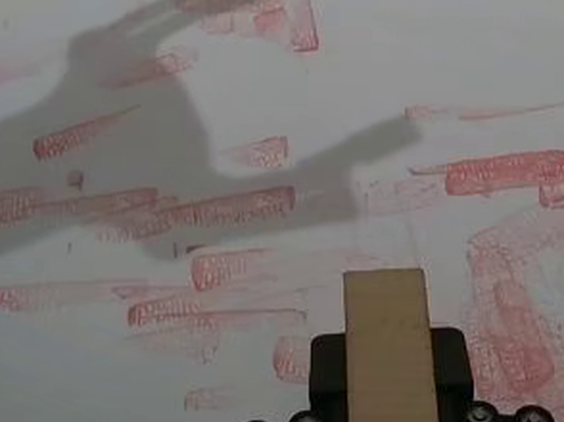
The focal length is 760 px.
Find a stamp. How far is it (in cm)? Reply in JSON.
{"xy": [388, 330], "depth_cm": 16.0}
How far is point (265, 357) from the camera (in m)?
0.233
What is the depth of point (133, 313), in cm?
24.6
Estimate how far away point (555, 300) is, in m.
0.231
